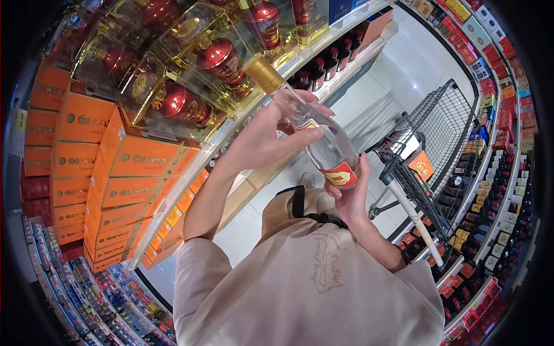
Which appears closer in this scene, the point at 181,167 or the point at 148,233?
the point at 181,167

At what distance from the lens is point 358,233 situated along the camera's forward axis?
12.63 inches

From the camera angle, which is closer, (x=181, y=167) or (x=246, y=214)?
(x=181, y=167)

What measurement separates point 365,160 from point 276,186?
45.59 inches

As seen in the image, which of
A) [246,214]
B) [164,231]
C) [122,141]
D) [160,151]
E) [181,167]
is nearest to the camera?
[122,141]

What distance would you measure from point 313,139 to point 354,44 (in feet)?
2.727

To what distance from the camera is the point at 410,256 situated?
95.4 centimetres

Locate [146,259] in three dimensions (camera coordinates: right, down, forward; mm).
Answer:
(-771, 519, 766)

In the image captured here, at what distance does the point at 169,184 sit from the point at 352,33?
103.7cm

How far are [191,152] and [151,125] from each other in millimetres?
169

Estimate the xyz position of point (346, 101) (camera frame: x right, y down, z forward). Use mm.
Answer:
(595, -596, 1307)

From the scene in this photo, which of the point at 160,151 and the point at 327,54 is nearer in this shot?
the point at 160,151

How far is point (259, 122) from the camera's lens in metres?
0.217

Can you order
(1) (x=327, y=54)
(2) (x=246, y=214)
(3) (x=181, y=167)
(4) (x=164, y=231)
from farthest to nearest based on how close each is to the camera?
(2) (x=246, y=214)
(4) (x=164, y=231)
(1) (x=327, y=54)
(3) (x=181, y=167)

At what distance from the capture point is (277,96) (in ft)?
0.709

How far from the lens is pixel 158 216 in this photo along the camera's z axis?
0.529 metres

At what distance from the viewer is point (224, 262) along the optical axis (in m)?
0.325

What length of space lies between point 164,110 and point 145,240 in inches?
23.56

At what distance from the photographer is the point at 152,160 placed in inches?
14.43

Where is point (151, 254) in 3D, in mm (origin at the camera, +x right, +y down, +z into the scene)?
(-726, 483, 782)

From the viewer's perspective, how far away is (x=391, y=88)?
4.024 feet

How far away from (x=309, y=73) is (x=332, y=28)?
277 mm

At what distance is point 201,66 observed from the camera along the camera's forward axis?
31.7 cm
